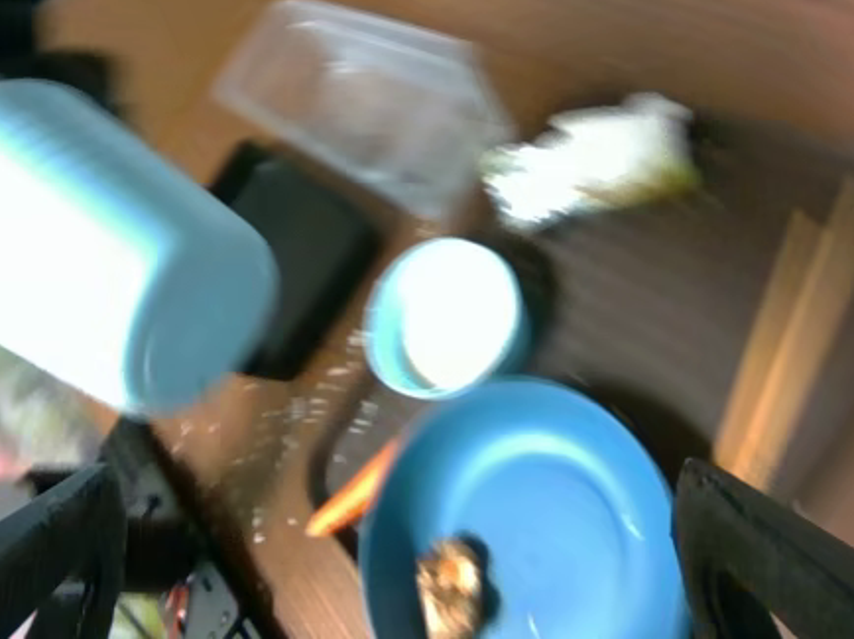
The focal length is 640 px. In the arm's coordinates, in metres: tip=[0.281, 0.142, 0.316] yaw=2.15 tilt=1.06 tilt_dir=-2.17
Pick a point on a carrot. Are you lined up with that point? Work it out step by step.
Carrot: at (345, 504)
Spot straight below the gripper: (761, 604)
Error right in the image ≈ -0.258 m
Error up in the image ≈ 0.072 m
Image right, in the arm's axes = (cos(yaw), sin(yaw)) = (cos(2.15), sin(2.15)) = (-0.547, 0.837)
Image up, in the arm's axes = (-sin(yaw), cos(yaw)) = (-0.837, -0.547)
Move = error right · image right + error up · image up = -0.258 · (-0.547, 0.837) + 0.072 · (-0.837, -0.547) = (0.081, -0.255) m
New position = tip + move = (0.281, 0.142) + (0.081, -0.255) = (0.362, -0.113) m
Length of the move = √(0.081² + (-0.255)²) = 0.268 m
Lined up (within 0.02 m)? 0.268 ≥ 0.02, so no
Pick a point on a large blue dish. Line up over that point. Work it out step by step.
Large blue dish: at (524, 472)
Spot straight below the gripper: (761, 604)
Error right in the image ≈ -0.122 m
Error up in the image ≈ 0.081 m
Image right, in the arm's axes = (cos(yaw), sin(yaw)) = (cos(2.15), sin(2.15)) = (-0.547, 0.837)
Image up, in the arm's axes = (-sin(yaw), cos(yaw)) = (-0.837, -0.547)
Move = error right · image right + error up · image up = -0.122 · (-0.547, 0.837) + 0.081 · (-0.837, -0.547) = (-0.001, -0.146) m
New position = tip + move = (0.281, 0.142) + (-0.001, -0.146) = (0.280, -0.004) m
Length of the move = √((-0.001)² + (-0.146)²) = 0.146 m
Lined up before moving (within 0.02 m)? 0.146 ≥ 0.02, so no
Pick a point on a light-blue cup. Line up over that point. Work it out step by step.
Light-blue cup: at (451, 284)
Spot straight below the gripper: (761, 604)
Error right in the image ≈ -0.163 m
Error up in the image ≈ 0.229 m
Image right, in the arm's axes = (cos(yaw), sin(yaw)) = (cos(2.15), sin(2.15)) = (-0.547, 0.837)
Image up, in the arm's axes = (-sin(yaw), cos(yaw)) = (-0.837, -0.547)
Move = error right · image right + error up · image up = -0.163 · (-0.547, 0.837) + 0.229 · (-0.837, -0.547) = (-0.103, -0.262) m
New position = tip + move = (0.281, 0.142) + (-0.103, -0.262) = (0.178, -0.120) m
Length of the move = √((-0.103)² + (-0.262)²) = 0.282 m
Lined up before moving (within 0.02 m)? 0.282 ≥ 0.02, so no
